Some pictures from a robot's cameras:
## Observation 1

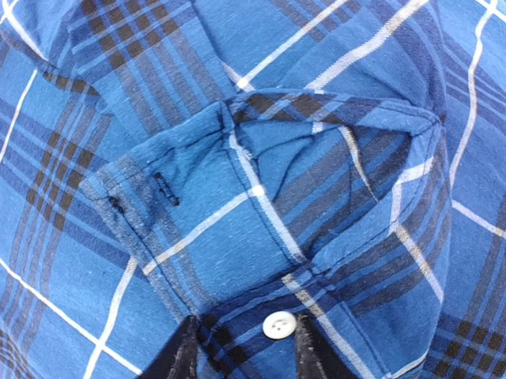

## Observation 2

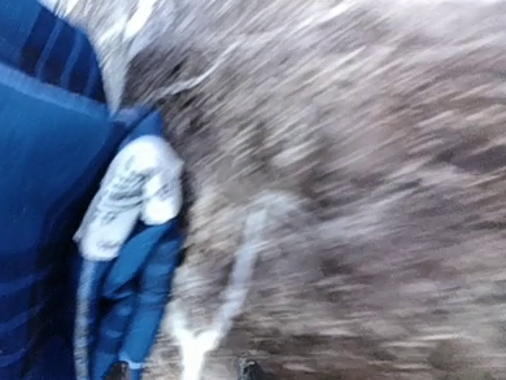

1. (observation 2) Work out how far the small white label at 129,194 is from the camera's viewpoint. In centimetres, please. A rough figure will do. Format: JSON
{"result_cm": 11}
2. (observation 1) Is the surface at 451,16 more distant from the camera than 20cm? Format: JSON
{"result": false}
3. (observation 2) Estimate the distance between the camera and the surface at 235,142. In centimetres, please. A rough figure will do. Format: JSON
{"result_cm": 11}
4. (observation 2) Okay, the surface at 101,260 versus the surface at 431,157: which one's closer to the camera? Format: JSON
{"result": "surface at 431,157"}
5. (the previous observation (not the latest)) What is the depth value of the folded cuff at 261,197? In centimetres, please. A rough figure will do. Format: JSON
{"result_cm": 9}
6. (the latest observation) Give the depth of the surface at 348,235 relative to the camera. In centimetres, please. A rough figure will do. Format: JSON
{"result_cm": 9}
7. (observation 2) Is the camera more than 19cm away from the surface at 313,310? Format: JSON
{"result": false}
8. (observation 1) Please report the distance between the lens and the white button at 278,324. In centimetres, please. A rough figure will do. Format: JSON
{"result_cm": 9}
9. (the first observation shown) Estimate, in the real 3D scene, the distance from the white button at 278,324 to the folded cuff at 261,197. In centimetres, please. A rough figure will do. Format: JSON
{"result_cm": 5}
